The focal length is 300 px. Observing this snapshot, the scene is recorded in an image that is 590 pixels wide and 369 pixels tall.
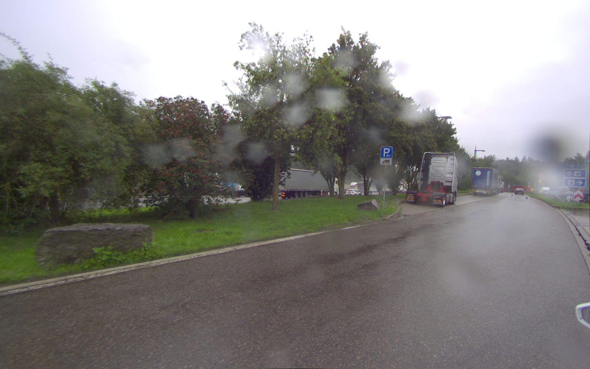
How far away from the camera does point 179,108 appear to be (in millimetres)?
10635

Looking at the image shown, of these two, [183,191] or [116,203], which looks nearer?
[116,203]

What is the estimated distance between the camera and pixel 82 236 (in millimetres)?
5033

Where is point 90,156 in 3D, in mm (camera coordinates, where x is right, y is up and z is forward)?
(-5203, 736, 7622)

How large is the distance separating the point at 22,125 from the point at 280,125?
7.45m

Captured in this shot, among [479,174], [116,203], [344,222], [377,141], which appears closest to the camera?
[116,203]

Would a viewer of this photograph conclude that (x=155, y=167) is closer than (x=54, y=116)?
No

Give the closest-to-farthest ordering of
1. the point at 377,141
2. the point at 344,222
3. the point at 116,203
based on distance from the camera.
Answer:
the point at 116,203 < the point at 344,222 < the point at 377,141

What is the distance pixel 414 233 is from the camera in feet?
28.9

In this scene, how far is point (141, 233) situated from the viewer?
227 inches

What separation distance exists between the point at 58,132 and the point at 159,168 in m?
2.96

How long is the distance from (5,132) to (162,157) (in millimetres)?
3865

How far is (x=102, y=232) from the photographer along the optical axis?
5.24 meters

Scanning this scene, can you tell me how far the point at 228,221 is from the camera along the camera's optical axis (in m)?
9.96

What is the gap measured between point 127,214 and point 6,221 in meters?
3.76

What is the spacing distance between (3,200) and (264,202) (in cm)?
945

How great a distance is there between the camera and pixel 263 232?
8072mm

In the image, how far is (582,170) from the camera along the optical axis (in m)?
26.3

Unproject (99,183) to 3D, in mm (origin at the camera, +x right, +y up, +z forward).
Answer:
(-6082, 104, 9297)

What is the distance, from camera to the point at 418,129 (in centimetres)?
2740

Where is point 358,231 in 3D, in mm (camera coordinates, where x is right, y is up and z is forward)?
(1776, -1262, 8824)

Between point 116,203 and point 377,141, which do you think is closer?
point 116,203

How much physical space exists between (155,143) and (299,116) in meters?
5.06
